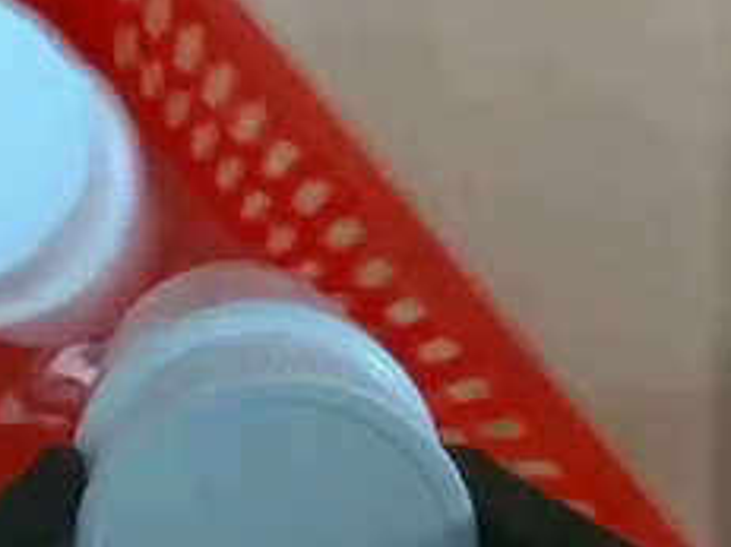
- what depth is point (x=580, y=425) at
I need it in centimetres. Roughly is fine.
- 13 centimetres
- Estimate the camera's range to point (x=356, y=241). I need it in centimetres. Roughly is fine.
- 14 centimetres
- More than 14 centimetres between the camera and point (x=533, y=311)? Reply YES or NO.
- YES
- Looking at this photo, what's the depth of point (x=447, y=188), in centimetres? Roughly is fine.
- 19 centimetres
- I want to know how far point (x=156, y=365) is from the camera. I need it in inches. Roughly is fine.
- 4 inches
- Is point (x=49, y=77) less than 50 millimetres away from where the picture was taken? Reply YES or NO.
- NO
